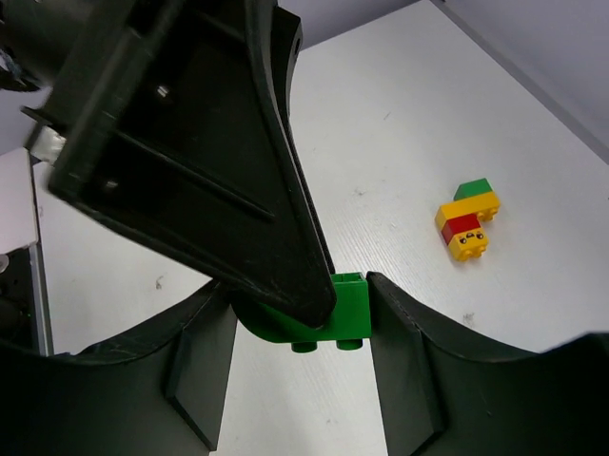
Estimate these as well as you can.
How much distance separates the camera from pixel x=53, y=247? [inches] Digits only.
19.6
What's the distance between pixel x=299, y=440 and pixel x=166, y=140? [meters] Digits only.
0.346
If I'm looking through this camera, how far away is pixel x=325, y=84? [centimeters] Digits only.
56.7
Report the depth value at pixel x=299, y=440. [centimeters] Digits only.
36.0
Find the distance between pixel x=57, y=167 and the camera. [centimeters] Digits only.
9.5
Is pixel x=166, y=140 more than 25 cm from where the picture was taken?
no
